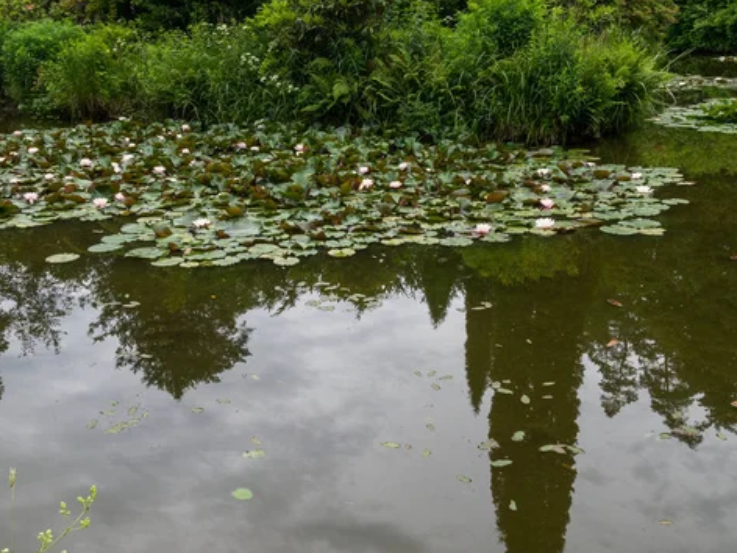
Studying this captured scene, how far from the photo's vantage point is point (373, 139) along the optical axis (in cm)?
656

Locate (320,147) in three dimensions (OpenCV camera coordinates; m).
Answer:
(-0.41, -1.09, 6.18)

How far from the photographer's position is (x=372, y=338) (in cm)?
298

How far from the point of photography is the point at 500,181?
16.4ft

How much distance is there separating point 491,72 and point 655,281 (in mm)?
3892

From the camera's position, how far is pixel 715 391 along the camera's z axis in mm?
2505

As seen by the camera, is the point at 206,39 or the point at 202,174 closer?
the point at 202,174

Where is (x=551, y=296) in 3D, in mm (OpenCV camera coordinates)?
(826, 88, 3319)

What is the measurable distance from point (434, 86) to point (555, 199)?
8.85 feet

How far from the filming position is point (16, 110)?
1071 cm

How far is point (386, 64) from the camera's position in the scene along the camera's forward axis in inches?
294

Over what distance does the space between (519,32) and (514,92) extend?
0.73m

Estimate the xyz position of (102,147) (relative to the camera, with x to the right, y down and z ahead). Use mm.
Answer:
(-2315, -1120, 6263)

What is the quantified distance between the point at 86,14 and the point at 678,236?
11.9 metres

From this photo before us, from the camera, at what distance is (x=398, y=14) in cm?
835

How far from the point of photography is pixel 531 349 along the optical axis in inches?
111

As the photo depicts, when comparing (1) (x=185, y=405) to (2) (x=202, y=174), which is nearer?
(1) (x=185, y=405)

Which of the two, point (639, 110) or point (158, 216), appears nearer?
point (158, 216)

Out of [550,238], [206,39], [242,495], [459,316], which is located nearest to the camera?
[242,495]

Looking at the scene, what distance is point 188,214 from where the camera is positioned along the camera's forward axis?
4403 millimetres

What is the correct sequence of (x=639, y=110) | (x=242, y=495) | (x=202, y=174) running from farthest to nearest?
(x=639, y=110) > (x=202, y=174) > (x=242, y=495)

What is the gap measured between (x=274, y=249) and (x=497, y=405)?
70.2 inches

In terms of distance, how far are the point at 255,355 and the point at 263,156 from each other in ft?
10.9
